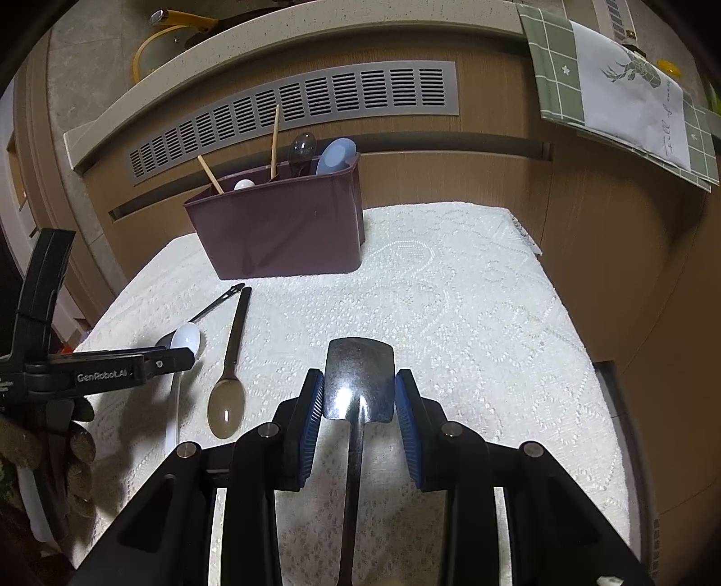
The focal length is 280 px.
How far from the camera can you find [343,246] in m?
0.26

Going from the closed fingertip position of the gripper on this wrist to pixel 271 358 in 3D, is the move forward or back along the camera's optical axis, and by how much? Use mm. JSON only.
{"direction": "forward", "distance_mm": 79}

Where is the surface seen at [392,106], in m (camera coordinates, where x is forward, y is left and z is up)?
(0.291, -0.044, 0.259)

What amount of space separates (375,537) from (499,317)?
0.18 m

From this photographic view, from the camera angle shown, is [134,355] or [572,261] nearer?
[134,355]

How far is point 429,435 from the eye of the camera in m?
0.07

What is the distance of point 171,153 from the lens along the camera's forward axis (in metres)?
0.34

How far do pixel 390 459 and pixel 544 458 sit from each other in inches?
3.99

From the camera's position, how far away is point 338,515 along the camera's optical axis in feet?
0.39

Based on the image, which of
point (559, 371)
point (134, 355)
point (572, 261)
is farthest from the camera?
point (572, 261)

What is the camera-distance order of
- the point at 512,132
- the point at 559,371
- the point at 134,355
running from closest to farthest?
the point at 134,355 → the point at 559,371 → the point at 512,132

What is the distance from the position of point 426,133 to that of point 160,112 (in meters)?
0.44

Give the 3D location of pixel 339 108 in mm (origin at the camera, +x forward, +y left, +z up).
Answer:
(301, 25, 262)

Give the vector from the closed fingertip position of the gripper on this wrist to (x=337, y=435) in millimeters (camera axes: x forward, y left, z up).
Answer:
(27, 14, -42)

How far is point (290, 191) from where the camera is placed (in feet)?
0.73

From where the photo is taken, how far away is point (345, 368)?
125mm

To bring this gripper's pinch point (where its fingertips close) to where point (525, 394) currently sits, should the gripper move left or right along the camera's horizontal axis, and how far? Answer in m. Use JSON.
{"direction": "right", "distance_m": 0.110}

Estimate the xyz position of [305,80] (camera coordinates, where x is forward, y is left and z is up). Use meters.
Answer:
(0.273, 0.071, 0.300)

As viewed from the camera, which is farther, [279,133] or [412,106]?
[279,133]

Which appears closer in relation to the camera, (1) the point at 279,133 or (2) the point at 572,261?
(1) the point at 279,133

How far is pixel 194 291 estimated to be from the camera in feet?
0.98

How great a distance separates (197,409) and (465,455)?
0.19 m

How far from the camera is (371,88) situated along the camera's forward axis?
27.8 cm

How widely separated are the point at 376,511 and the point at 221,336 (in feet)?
0.64

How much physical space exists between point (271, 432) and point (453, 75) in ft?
1.32

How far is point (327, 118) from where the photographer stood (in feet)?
1.02

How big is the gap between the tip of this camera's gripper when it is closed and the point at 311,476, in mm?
69
